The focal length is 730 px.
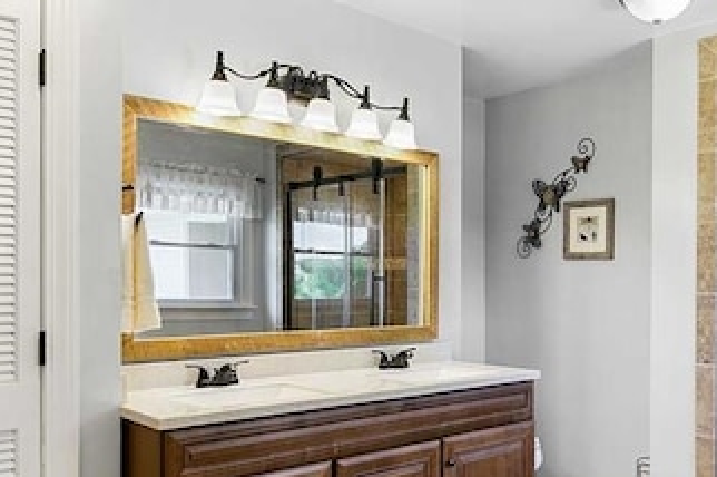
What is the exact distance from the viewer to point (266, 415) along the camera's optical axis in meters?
2.21

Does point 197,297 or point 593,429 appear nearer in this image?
point 197,297

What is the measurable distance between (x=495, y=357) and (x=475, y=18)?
216 centimetres

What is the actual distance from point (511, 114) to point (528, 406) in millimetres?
2132

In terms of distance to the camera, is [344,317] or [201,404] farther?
[344,317]

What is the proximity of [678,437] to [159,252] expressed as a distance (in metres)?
2.38

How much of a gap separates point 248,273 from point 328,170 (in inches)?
22.7

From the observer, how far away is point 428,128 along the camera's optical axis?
3466mm

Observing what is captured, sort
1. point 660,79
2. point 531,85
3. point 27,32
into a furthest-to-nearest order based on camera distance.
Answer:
point 531,85 > point 660,79 > point 27,32

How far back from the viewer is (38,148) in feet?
7.12

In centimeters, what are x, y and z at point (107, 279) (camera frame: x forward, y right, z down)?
(225, -72, 13)

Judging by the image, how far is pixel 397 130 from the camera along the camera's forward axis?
3205mm

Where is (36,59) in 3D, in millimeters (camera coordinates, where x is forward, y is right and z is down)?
(2185, -870, -485)

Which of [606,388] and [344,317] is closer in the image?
[344,317]

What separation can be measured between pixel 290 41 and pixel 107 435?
1.66 m

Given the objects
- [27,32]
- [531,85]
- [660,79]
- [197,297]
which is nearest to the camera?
[27,32]

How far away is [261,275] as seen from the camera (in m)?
2.91

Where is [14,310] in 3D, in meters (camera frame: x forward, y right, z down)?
(2.10, -0.92, 0.20)

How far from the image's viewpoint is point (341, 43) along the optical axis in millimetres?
3177

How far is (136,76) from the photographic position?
8.69 feet

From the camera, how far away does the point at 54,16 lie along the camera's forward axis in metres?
2.21

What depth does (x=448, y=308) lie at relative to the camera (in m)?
3.49

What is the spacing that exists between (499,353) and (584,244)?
928mm
